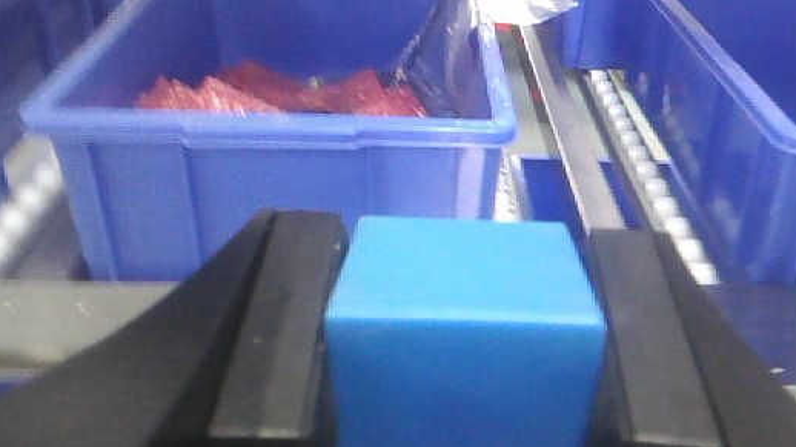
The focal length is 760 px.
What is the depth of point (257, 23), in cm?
100.8
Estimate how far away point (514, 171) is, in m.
0.79
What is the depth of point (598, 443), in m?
0.09
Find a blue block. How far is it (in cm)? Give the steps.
Pixel: (467, 331)
Edge pixels: (331, 365), (600, 365)
Span in the image = 600 - 331 = 269 px
Real span ≈ 3.3 cm
Distance from the camera = focal length · real span / span in the image = 760 · 3.3 / 269 = 9.3 cm
